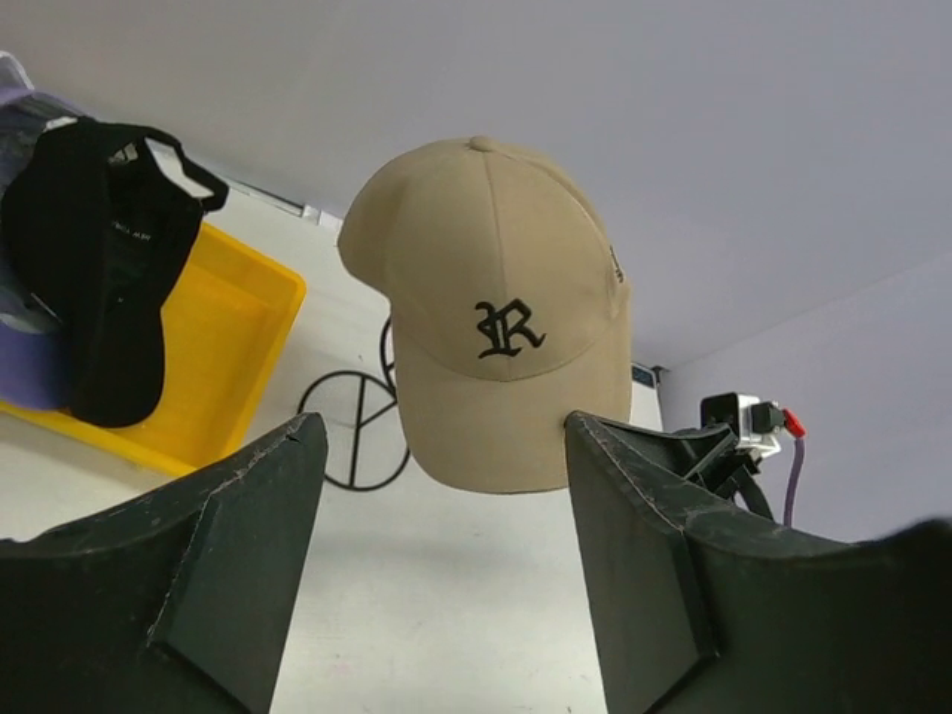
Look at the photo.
### The beige cap seen at <487, 252> is where the yellow tray seen at <232, 305> has to end up. Which way does it move, left or right?
right

### in this photo, which way does the beige cap seen at <487, 252> have to slide to end up at the black cap seen at <100, 231>: right or left?
left

### Considering only width, is the beige cap seen at <487, 252> narrow enough to pass between fingers opened to 20cm?
yep

### Does the black cap seen at <100, 231> have to move farther from or closer to the camera to get to the yellow tray seen at <232, 305>?
farther

### From the camera's point of view, does the beige cap seen at <487, 252> need to move closer or farther to get to the yellow tray seen at <232, 305>?
farther

